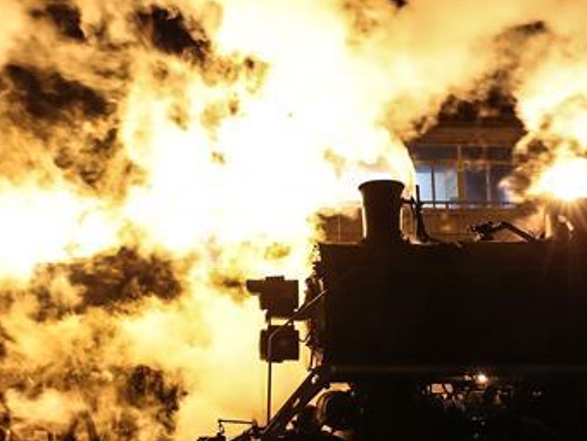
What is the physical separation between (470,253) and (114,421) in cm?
907

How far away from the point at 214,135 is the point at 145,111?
4.86 feet

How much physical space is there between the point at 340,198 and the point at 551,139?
208 inches

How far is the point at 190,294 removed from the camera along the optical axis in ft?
44.9

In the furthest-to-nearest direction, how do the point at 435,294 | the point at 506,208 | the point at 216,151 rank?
the point at 506,208 > the point at 216,151 > the point at 435,294

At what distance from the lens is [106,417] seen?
14.2 m

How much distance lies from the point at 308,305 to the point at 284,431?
1.59 meters

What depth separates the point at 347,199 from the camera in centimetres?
1403

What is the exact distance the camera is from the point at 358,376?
7.59 meters

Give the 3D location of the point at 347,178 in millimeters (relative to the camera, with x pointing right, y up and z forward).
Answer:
(1027, 780, 13751)

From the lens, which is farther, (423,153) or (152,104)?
(423,153)

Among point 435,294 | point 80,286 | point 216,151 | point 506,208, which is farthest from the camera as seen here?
point 506,208

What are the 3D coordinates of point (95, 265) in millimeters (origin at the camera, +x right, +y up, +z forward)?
(-4452, -1024, 15695)

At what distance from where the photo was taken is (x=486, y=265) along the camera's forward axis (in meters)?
8.17

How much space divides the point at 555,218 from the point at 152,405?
9.09 m

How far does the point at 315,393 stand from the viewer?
8.03 meters

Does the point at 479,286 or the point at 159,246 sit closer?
the point at 479,286

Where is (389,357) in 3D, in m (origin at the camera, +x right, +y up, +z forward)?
(1.03, -1.49, 7.76)

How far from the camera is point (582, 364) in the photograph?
313 inches

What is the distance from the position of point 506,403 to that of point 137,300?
8862mm

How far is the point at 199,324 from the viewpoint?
13442 mm

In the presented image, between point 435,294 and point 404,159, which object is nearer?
point 435,294

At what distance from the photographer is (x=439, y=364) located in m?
7.73
